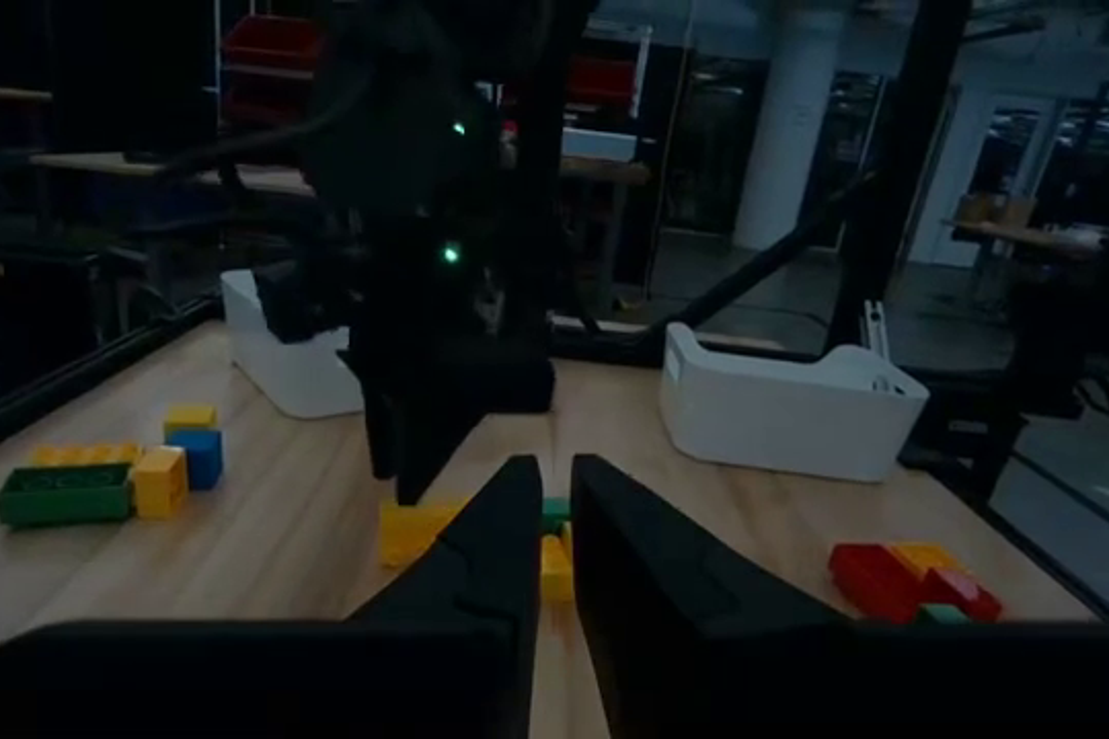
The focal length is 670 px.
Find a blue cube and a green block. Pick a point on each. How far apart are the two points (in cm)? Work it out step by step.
Blue cube: pixel (198, 440), depth ≈ 43.1 cm
Green block: pixel (52, 495), depth ≈ 37.0 cm
Gap in the image plane ≈ 6.1 cm
Depth gap = 43.1 − 37.0 = 6.1 cm
Total distance = √(gap in the image plane² + depth gap²) = √(6.1² + 6.1²) = 8.6 cm
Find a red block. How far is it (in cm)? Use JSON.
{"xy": [877, 584], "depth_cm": 37.3}
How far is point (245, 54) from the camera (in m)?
3.318
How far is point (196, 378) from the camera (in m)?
0.598
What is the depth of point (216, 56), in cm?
337.7
